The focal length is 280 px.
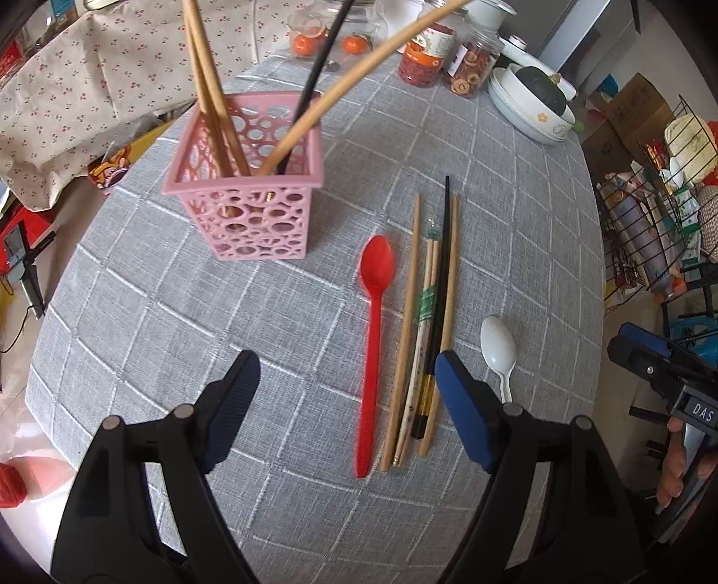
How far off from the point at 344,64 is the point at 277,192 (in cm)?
32.7

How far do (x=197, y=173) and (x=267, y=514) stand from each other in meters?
0.238

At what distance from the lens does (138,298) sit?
0.176 meters

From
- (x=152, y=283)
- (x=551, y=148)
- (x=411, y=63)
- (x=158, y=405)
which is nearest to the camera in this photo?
(x=158, y=405)

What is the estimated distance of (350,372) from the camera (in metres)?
0.193

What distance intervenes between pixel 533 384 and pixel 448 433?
109 millimetres

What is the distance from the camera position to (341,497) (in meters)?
0.162

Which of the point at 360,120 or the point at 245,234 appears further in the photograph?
the point at 360,120

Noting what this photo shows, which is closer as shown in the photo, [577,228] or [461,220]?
[461,220]

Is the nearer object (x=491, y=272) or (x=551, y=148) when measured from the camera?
(x=491, y=272)

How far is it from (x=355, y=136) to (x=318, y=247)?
5.32 inches

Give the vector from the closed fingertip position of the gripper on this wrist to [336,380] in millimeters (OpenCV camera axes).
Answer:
(-7, 35, 59)

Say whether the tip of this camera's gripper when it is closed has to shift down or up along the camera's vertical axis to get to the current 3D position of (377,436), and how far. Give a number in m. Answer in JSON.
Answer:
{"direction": "down", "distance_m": 0.079}

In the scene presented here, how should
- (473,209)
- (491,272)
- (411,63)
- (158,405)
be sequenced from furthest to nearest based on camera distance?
(411,63) > (473,209) > (491,272) > (158,405)

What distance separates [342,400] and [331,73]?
1.255 ft

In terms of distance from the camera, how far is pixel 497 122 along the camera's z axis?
0.331m

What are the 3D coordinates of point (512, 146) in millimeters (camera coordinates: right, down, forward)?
(245, -202, 318)

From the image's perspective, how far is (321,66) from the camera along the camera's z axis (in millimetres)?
122

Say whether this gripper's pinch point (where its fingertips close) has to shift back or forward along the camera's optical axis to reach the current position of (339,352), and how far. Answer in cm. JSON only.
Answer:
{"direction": "forward", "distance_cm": 6.5}

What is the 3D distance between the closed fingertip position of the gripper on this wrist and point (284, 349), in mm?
75

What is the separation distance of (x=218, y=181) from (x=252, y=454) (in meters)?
0.177

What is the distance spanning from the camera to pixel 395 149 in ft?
0.869

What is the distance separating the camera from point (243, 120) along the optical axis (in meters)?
0.145

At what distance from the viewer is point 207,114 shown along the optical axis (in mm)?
124

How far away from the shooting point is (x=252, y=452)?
0.162 m

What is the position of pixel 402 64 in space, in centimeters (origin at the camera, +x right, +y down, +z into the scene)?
(8.0, -31.2, 29.9)

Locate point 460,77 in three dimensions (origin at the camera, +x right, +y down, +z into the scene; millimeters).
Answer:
(172, -312, 306)
